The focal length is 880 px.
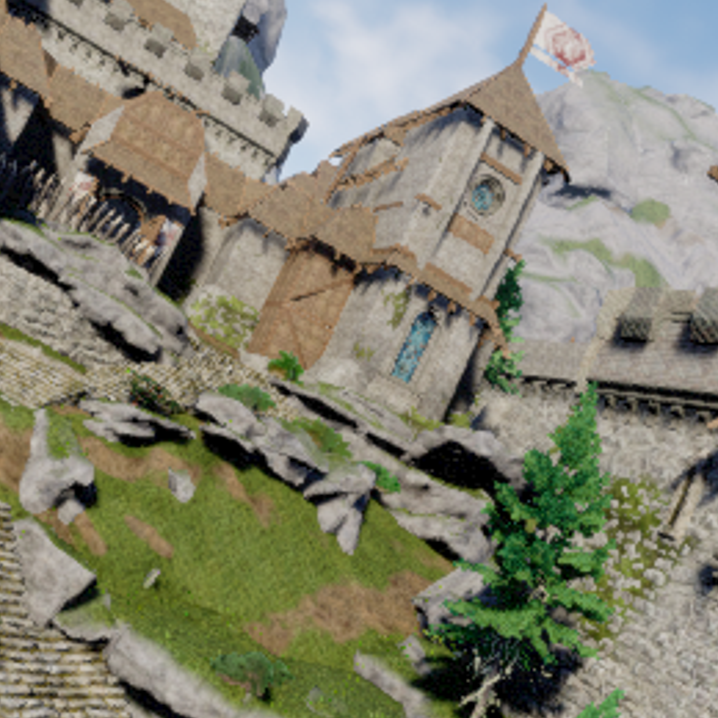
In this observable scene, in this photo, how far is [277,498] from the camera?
3269cm

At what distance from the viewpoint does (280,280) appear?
46521 mm

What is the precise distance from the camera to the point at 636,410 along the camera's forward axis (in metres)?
30.2

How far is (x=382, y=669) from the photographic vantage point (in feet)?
90.2

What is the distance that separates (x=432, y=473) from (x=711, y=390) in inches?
632

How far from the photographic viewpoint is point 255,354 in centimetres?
4365

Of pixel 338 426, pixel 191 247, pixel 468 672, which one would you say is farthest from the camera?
pixel 191 247

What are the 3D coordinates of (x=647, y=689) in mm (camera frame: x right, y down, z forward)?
(7657, 8927, 25064)

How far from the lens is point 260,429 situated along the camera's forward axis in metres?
32.5

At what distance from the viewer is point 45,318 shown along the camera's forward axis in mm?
33894

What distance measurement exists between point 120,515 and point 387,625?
10.4 meters

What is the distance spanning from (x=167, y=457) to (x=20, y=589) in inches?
323

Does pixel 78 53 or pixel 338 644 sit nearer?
pixel 338 644

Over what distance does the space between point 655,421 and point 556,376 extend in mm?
26888

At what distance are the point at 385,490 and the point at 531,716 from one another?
13003mm

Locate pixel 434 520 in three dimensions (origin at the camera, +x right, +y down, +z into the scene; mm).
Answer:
(3029, 6854, 38253)

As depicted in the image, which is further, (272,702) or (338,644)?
(338,644)

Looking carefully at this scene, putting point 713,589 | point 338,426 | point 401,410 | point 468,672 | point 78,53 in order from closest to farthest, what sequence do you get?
point 713,589 < point 468,672 < point 338,426 < point 401,410 < point 78,53

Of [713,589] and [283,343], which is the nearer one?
[713,589]

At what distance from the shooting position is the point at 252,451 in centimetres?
3271

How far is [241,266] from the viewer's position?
46.2 meters

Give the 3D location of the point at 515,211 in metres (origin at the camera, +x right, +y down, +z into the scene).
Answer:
(7.64, -7.49, 45.62)

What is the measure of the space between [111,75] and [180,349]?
27.7m
